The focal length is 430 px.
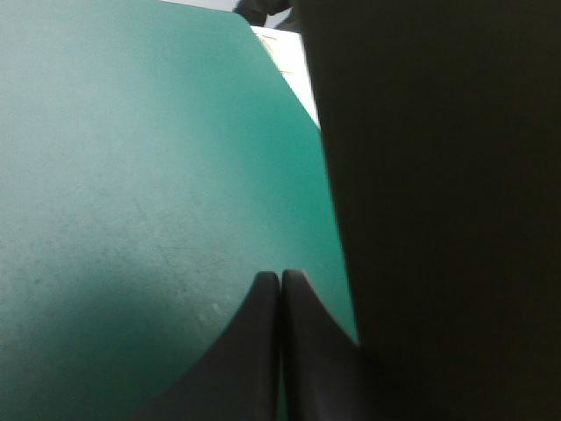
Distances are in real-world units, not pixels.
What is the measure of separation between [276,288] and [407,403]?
0.049m

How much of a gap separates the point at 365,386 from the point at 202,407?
0.97 inches

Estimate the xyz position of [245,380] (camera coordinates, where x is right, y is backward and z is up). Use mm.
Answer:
(-5, -68, -30)

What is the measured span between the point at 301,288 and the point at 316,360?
0.029 m

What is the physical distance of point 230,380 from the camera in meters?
0.069

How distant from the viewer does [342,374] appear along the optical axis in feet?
0.230

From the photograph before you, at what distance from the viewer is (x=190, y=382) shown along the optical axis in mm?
68

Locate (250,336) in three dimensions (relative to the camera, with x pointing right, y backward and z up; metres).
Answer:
(-0.005, -0.083, -0.028)

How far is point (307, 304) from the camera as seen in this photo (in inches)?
3.76

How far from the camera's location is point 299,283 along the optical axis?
10.6 cm

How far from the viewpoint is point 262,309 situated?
94 mm

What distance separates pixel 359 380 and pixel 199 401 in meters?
0.025

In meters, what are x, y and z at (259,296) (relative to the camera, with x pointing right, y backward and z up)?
(-0.004, -0.100, -0.025)

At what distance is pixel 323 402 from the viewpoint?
6.2cm

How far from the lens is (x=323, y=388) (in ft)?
0.216

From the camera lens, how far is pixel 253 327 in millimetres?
86
